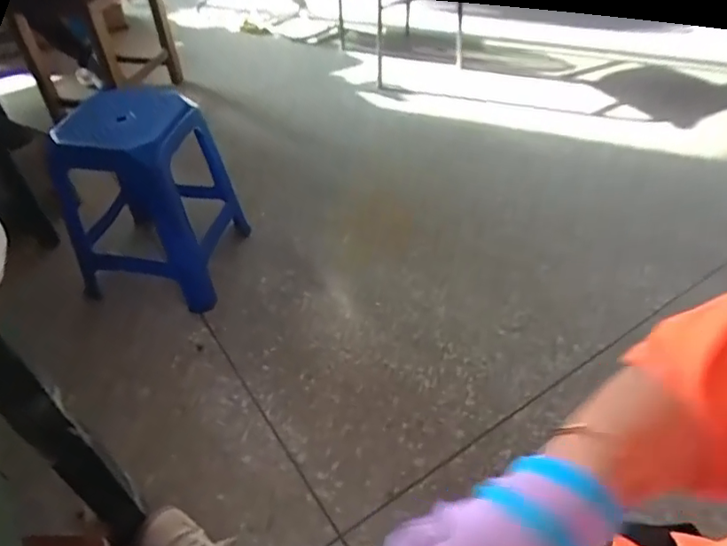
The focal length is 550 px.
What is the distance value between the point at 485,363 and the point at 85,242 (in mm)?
1040

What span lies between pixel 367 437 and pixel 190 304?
2.001 feet

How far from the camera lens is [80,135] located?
1.27 m

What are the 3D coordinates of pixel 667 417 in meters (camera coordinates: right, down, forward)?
(0.169, 0.080, 0.304)

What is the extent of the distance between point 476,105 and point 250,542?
1656 mm

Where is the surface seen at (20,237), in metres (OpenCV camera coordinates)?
(-1.058, -0.108, 1.689)

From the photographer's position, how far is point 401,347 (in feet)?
4.35

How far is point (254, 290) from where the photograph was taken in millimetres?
1514

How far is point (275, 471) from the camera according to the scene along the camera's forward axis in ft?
3.55

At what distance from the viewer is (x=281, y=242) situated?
1.77 meters

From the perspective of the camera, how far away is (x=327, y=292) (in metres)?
1.46

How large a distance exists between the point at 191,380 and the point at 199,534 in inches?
16.55

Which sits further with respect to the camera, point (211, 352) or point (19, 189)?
point (19, 189)

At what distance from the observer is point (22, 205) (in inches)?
64.06

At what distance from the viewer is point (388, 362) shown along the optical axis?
4.236 feet

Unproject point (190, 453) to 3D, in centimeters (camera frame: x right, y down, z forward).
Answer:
(-37.8, 39.3, 119.3)

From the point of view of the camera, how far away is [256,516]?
1032 mm

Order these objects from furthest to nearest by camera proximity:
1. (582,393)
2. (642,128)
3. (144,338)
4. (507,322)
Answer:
(642,128)
(144,338)
(507,322)
(582,393)

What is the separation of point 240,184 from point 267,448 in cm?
83.8

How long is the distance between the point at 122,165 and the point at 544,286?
1069mm

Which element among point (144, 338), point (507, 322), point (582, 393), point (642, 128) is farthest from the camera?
point (642, 128)

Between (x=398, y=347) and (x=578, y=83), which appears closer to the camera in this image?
(x=398, y=347)

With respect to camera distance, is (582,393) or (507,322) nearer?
(582,393)
